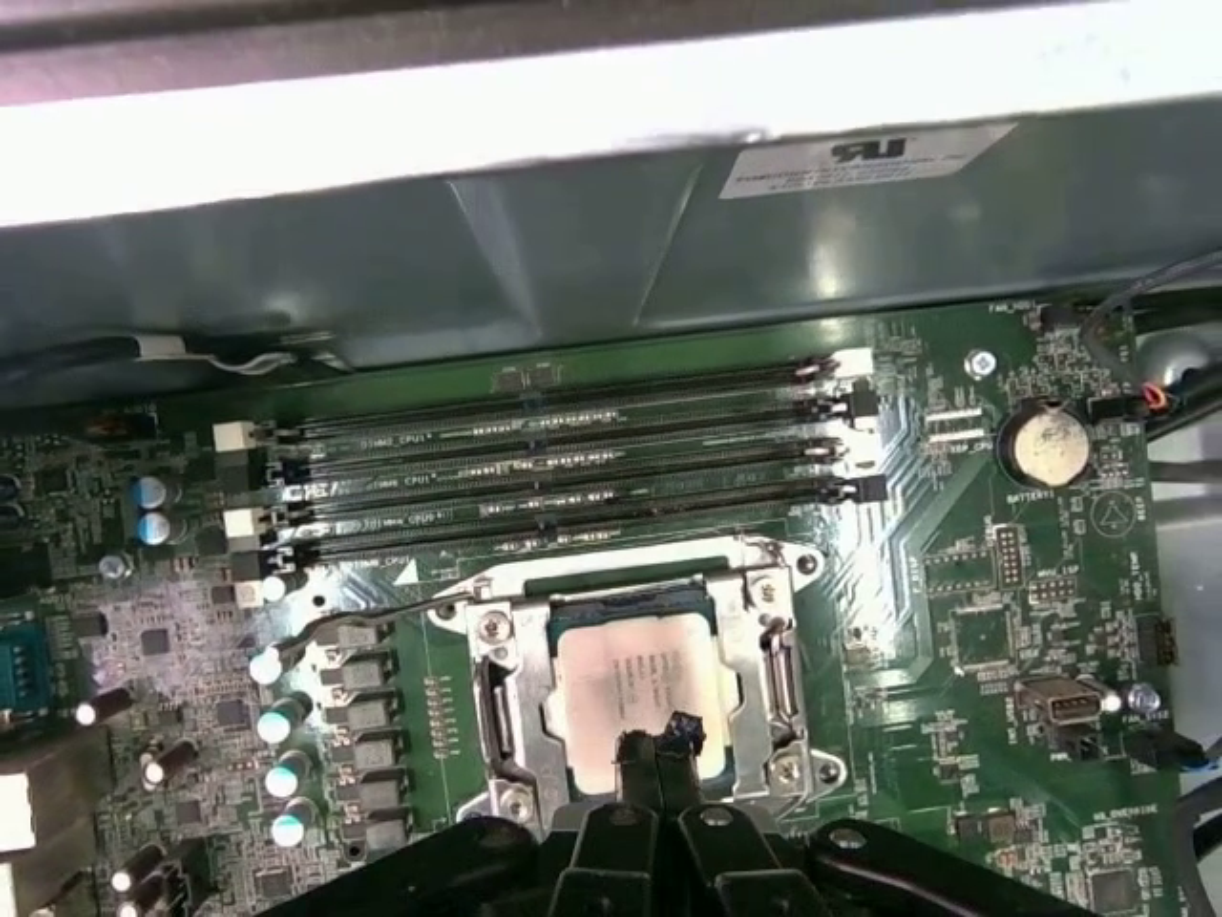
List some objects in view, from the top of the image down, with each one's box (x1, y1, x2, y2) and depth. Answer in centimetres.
- black cable: [1081, 250, 1222, 390], 20.1 cm
- green motherboard: [0, 302, 1180, 915], 19.7 cm
- silver screw: [964, 350, 999, 380], 20.1 cm
- cylindrical capacitor: [132, 476, 181, 510], 18.6 cm
- cylindrical capacitor: [136, 512, 189, 546], 18.6 cm
- metal CPU socket bracket: [430, 537, 848, 833], 19.5 cm
- silver screw: [477, 611, 512, 644], 19.3 cm
- cylindrical capacitor: [1077, 676, 1125, 714], 19.3 cm
- silver screw: [1125, 682, 1163, 716], 20.4 cm
- cylindrical capacitor: [74, 688, 134, 726], 18.9 cm
- cylindrical capacitor: [256, 693, 313, 745], 18.8 cm
- cylindrical capacitor: [143, 739, 199, 787], 18.4 cm
- cylindrical capacitor: [265, 749, 313, 799], 19.1 cm
- silver screw: [771, 755, 802, 787], 19.7 cm
- silver screw: [498, 787, 535, 823], 19.5 cm
- cylindrical capacitor: [271, 797, 317, 848], 18.9 cm
- silver screw: [829, 827, 867, 850], 10.7 cm
- cylindrical capacitor: [111, 842, 164, 894], 18.9 cm

